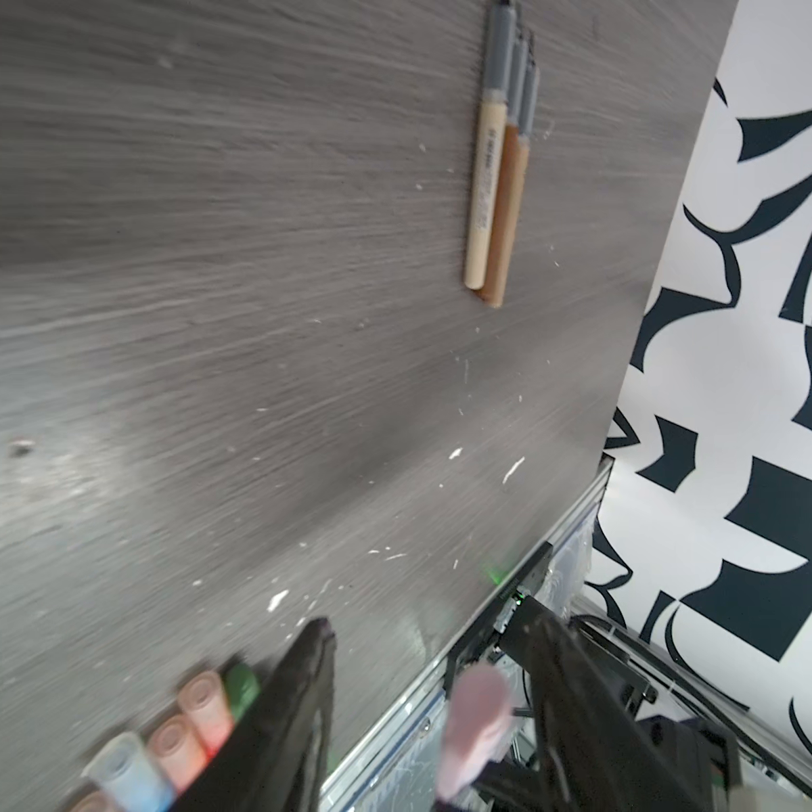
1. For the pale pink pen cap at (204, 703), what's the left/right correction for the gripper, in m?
0.091 left
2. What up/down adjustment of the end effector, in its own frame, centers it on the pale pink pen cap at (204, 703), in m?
0.104 down
